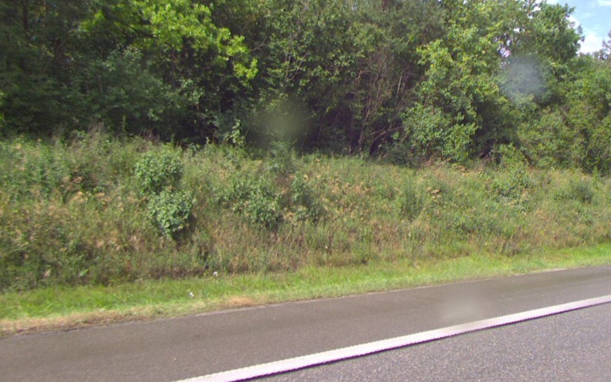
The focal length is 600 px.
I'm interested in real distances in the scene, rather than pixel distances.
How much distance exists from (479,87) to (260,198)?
14.1 metres

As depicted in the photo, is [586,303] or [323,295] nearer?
[586,303]

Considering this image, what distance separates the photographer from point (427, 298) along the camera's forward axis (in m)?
9.40

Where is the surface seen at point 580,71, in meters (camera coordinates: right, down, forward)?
(20.79, -8.70, 43.97)

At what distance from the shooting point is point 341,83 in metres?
22.1

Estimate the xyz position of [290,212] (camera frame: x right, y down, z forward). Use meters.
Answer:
(-0.33, 0.49, 14.36)

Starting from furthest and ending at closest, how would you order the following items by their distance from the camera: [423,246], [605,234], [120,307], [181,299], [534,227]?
1. [605,234]
2. [534,227]
3. [423,246]
4. [181,299]
5. [120,307]

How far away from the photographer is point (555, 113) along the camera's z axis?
31.1m

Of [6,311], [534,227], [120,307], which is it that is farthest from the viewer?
[534,227]

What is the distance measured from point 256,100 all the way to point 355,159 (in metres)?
3.65

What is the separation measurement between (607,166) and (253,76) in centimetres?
2448

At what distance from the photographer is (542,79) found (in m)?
36.2

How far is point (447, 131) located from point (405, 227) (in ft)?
28.8

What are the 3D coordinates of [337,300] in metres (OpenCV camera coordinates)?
(0.51, 1.63, 9.23)

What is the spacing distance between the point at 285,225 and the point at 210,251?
2141 mm

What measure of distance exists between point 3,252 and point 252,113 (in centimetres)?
1008

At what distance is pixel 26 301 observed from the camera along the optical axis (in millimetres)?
9481

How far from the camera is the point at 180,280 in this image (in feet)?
37.2

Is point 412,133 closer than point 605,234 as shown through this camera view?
No

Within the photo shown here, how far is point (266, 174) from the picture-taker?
1448cm

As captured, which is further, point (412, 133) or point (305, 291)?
point (412, 133)

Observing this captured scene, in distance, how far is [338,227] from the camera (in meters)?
14.8

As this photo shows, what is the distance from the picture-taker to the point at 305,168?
17.4 metres
